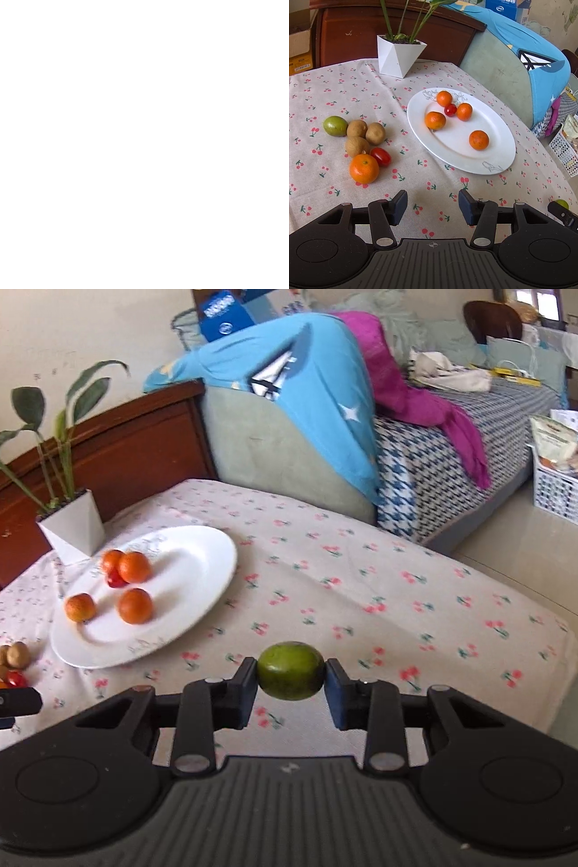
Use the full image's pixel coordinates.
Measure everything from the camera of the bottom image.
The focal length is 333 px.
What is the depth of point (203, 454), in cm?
55.9
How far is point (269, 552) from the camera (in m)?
0.313
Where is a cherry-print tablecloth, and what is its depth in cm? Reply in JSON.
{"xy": [382, 592], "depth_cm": 24.7}
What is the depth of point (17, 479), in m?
0.337
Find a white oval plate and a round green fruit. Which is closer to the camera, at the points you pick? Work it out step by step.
White oval plate: pixel (205, 561), depth ≈ 31.4 cm
Round green fruit: pixel (292, 670), depth ≈ 12.1 cm
Depths: 12.1 < 31.4
Closer: round green fruit
